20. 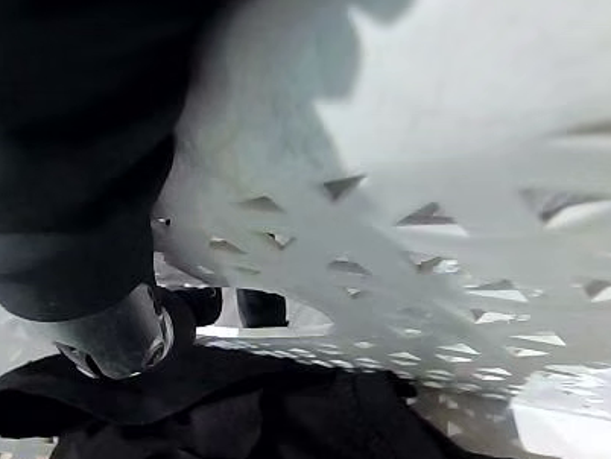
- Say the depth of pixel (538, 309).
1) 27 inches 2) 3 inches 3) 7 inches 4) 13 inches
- 2)
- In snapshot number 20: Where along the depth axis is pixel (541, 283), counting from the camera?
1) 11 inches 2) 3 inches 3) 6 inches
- 2)
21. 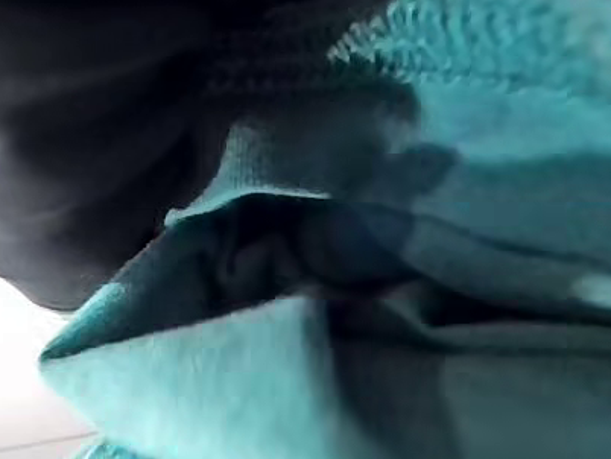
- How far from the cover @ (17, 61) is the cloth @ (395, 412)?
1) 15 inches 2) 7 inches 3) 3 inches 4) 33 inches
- 3)
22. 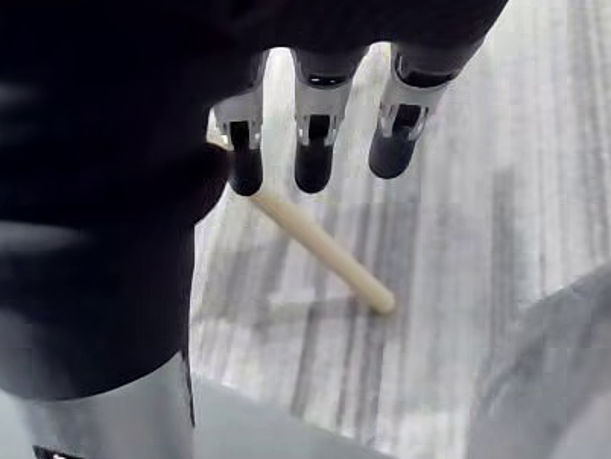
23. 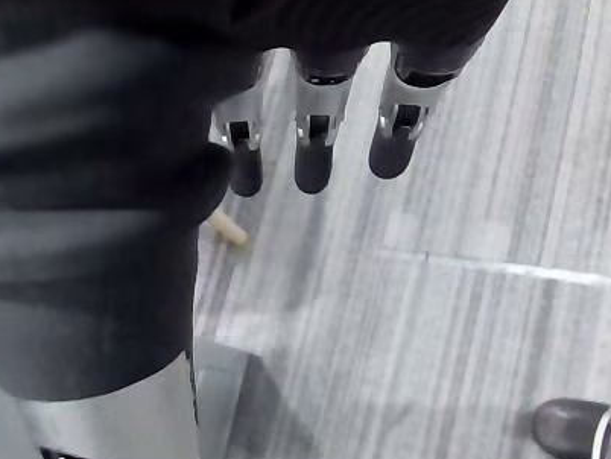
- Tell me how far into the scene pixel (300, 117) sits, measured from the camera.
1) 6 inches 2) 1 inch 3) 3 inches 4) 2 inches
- 1)
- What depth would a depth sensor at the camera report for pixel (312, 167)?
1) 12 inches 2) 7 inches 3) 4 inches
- 2)
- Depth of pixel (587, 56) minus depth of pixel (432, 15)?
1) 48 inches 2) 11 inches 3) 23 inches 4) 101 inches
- 3)
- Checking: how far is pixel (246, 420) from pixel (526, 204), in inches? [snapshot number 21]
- 2 inches
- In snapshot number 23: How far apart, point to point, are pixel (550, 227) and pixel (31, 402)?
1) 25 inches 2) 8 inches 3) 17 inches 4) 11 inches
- 1)
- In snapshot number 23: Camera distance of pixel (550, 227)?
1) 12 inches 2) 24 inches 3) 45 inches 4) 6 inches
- 2)
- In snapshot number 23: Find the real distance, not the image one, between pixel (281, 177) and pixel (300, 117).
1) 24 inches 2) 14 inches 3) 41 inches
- 1)
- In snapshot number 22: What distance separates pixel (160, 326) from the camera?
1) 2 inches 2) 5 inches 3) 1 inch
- 1)
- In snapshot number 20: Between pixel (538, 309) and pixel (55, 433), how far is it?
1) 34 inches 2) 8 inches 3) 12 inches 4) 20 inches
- 2)
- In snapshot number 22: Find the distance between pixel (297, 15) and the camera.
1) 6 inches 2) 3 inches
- 2)
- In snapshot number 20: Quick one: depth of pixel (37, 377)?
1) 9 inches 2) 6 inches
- 2)
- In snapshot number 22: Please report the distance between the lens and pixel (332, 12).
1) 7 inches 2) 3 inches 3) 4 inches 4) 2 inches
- 2)
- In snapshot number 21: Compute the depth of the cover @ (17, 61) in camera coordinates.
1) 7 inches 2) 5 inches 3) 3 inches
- 3)
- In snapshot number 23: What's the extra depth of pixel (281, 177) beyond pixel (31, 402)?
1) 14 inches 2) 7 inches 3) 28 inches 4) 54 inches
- 3)
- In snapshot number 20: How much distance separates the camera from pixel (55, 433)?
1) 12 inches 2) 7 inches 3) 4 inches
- 2)
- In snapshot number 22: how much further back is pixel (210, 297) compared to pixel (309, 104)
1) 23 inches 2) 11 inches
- 1)
